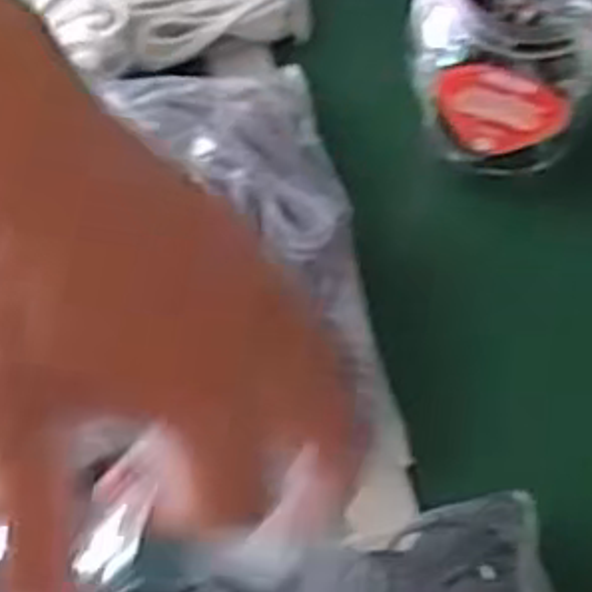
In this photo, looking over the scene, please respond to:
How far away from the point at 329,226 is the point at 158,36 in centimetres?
18.6

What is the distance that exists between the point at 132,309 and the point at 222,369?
0.095ft

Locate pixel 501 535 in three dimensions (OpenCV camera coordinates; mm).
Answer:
(98, 115, 576)

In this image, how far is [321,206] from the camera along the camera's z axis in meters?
0.669

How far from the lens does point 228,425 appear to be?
327 mm

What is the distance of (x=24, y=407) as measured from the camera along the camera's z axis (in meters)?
0.316

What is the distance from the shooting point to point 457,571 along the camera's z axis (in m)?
0.563

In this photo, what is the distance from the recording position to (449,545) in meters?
0.574

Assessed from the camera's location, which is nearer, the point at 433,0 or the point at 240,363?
the point at 240,363

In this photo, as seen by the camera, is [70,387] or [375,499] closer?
[70,387]

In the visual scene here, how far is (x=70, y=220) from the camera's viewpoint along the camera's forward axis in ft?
1.034

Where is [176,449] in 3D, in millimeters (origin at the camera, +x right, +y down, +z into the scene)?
(-33, 42, 328)

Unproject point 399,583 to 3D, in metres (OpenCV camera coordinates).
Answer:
(0.048, 0.132, 0.555)

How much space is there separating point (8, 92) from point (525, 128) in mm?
398

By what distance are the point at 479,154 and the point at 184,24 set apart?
0.694ft

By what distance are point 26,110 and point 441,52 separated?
0.387m

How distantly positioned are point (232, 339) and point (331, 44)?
47.5cm

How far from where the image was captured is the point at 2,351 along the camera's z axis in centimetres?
30.9

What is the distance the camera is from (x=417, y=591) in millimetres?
551

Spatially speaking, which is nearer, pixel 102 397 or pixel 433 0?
pixel 102 397

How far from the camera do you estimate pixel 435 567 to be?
0.565 m
